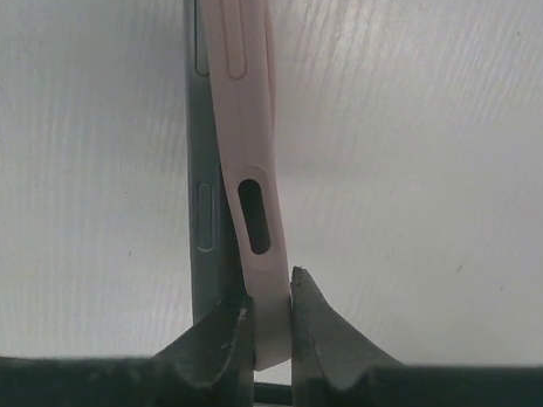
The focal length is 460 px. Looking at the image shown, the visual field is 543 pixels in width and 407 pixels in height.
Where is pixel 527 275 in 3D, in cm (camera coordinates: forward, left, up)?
(22.1, -12.6, -3.6)

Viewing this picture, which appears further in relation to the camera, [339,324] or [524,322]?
[524,322]

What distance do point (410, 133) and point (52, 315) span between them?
0.18 m

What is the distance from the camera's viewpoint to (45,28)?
6.24 inches

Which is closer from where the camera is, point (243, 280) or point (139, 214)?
point (243, 280)

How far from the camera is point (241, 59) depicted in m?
0.10

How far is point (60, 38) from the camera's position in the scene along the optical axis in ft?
0.53

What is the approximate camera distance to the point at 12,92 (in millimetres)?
167

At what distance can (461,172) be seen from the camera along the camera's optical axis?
0.636ft

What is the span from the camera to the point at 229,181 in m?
0.10

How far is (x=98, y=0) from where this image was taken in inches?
6.14

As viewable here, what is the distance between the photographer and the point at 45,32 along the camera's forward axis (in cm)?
15.9

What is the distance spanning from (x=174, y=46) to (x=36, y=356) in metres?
0.17

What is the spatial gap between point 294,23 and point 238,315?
0.358ft

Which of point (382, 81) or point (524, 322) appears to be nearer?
point (382, 81)

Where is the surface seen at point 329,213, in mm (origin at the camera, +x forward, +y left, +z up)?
(198, -25, -4)

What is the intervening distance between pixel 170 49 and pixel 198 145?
0.07 m

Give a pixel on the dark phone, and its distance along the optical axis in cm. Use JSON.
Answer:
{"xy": [204, 190], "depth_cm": 11.6}

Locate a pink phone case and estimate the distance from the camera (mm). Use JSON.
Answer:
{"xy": [245, 160], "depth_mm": 103}
